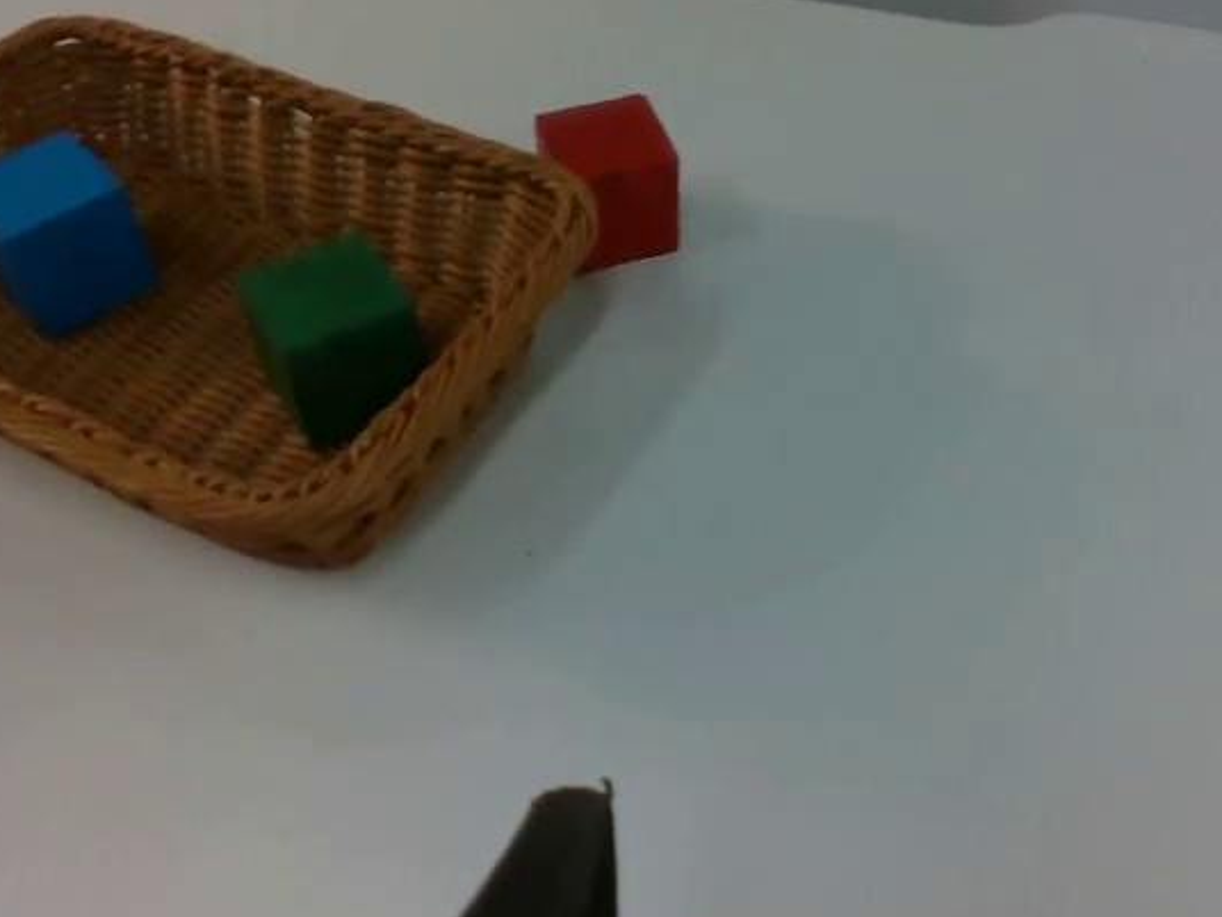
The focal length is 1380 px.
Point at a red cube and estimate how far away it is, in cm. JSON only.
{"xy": [614, 144], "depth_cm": 56.5}
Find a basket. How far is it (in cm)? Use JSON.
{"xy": [249, 163], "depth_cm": 59.1}
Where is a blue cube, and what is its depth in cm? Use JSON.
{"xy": [51, 220], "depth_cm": 52.1}
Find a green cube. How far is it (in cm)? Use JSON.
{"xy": [336, 322], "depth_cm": 47.8}
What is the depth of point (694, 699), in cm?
45.3
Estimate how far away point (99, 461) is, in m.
0.442
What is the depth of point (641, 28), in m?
0.715
